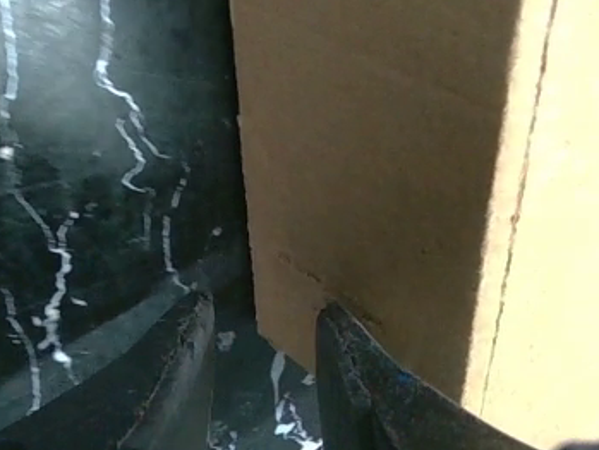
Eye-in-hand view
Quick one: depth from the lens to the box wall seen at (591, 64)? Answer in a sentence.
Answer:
The box wall seen at (591, 64) is at a depth of 4.0 inches.
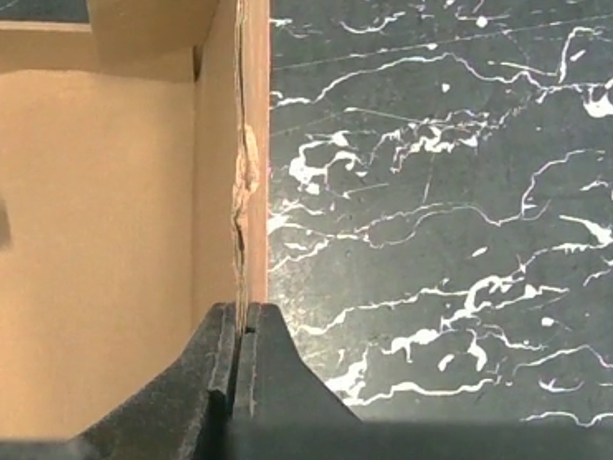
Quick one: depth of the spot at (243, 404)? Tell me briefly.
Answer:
The spot at (243, 404) is at a depth of 3.6 inches.
